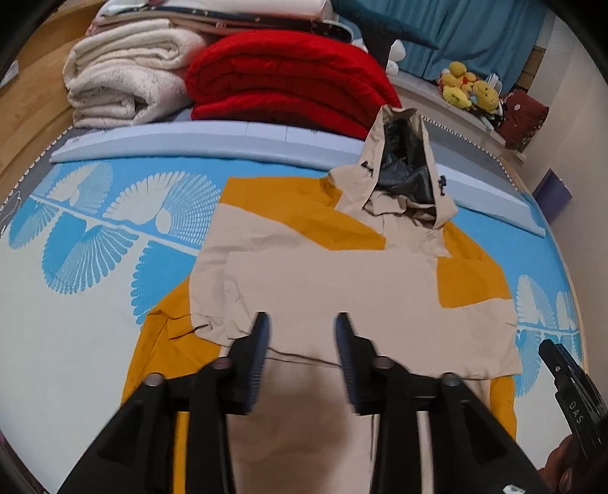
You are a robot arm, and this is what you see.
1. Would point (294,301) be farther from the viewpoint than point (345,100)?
no
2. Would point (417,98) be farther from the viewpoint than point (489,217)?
yes
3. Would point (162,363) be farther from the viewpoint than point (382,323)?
no
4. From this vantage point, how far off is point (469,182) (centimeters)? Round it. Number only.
57
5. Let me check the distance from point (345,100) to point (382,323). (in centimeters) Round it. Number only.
50
